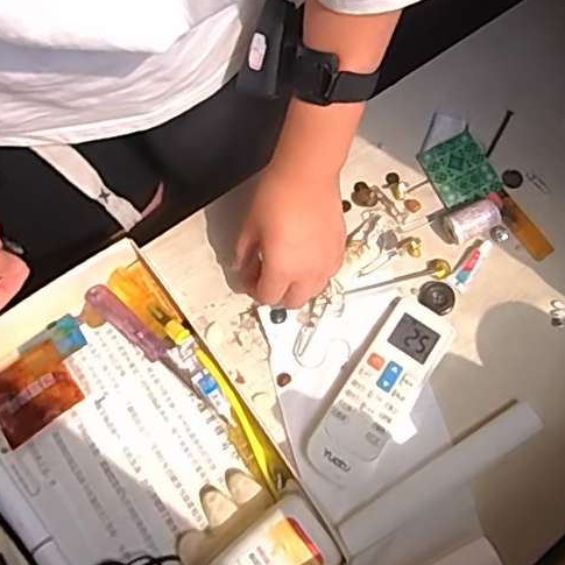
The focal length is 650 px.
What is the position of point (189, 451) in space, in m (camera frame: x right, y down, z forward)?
(-0.068, 0.129, 0.563)

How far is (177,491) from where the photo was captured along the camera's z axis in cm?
55.5

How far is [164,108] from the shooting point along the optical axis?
0.489 m

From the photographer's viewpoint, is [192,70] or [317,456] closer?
[192,70]

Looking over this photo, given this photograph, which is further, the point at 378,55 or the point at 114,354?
the point at 114,354

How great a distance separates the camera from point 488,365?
1.798ft

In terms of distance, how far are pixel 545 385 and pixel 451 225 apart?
0.155 meters

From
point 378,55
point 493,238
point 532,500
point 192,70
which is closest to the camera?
point 378,55

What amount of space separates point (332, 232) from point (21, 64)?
0.767 feet

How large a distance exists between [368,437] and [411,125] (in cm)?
29.9

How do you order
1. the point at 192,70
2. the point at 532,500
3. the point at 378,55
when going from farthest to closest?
1. the point at 532,500
2. the point at 192,70
3. the point at 378,55

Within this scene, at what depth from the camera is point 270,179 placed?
1.563 feet

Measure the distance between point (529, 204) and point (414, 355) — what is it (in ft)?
0.583

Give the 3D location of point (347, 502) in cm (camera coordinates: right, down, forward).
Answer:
(5.4, 16.6, 53.4)

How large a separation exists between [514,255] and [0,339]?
0.429 meters

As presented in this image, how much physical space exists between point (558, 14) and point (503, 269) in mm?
283

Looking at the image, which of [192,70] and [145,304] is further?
[145,304]

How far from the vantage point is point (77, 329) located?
592mm

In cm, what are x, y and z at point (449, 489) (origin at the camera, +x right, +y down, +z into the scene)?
(13.3, 16.0, 52.8)

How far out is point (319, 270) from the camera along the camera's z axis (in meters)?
0.507

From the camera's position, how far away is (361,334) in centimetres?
56.3

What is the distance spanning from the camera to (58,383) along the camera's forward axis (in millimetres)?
579

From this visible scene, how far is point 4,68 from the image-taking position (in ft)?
1.272
